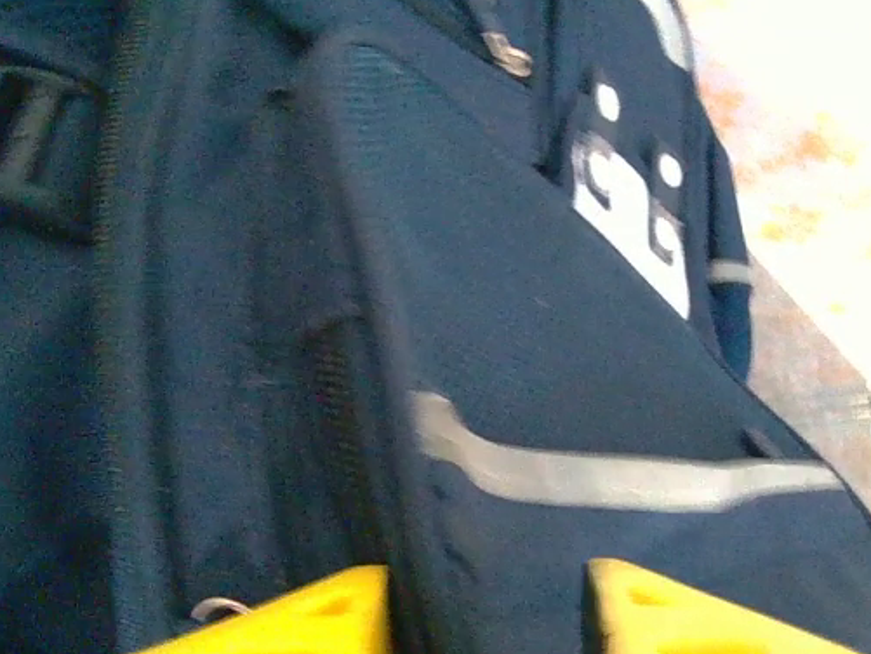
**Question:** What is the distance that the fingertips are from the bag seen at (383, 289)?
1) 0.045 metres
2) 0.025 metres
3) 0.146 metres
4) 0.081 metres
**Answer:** 1

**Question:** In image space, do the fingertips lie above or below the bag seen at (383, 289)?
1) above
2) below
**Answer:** 2

